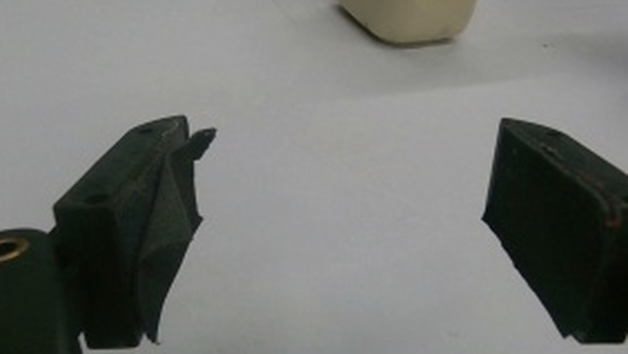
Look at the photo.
Measured from the camera, point (473,343) is 16.7cm away.
From point (59,114) to point (473,343) it is 19.7cm.
A straight line from point (433,130) to point (488,315) would be 11.4cm long.
When point (433,130) and point (243,257) are compared by camera distance, the farther is point (433,130).
Point (462,87) sits 30.3cm from the camera.
Measured from the camera, point (59,114) is 21.7cm away.
The distance separating point (243,257) and point (462,87) is roughly 19.3cm.
Measured from the camera, point (85,16) is 28.7cm away.
